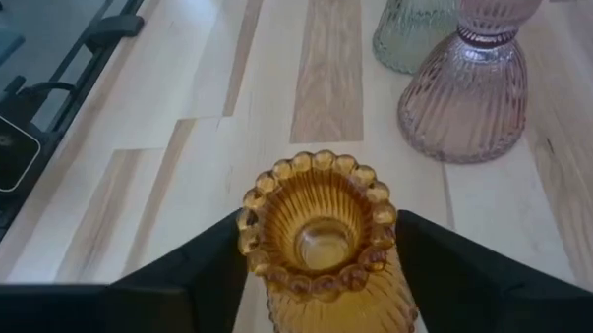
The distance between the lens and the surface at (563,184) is 6 in.
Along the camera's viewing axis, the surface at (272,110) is 9 in out.
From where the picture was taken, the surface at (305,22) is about 11 in away.
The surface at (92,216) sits 8 in from the camera.
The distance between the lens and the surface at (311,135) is 8 in.
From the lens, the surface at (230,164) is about 8 in away.
